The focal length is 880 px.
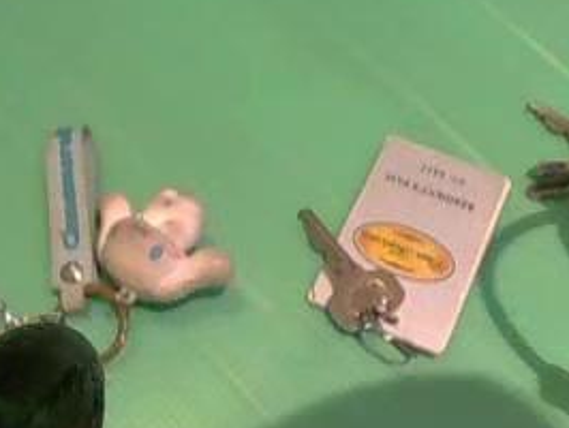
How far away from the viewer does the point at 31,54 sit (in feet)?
1.119

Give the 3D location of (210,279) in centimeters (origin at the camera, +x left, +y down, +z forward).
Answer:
(2.4, 2.2, 27.9)

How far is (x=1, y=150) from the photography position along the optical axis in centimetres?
31.6

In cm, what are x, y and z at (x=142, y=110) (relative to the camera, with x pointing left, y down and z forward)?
(5.3, -3.8, 33.1)

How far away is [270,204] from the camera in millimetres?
314

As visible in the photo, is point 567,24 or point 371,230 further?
point 567,24

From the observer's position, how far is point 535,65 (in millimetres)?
361

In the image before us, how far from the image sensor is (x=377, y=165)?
32.5 centimetres

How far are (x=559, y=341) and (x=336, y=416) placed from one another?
0.085 m

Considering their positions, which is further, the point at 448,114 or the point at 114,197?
the point at 448,114

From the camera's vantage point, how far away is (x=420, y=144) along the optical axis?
0.334 metres

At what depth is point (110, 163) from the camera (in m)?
0.318

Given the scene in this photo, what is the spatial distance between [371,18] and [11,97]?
14.7 cm

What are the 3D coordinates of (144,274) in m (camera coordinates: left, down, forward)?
(0.044, 0.020, 0.271)

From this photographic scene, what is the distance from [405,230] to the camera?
311 millimetres

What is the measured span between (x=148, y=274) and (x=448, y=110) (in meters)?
0.143

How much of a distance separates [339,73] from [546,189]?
9.3 cm

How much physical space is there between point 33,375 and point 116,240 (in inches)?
7.64

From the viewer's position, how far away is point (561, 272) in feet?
1.021

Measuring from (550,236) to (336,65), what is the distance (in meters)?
0.108
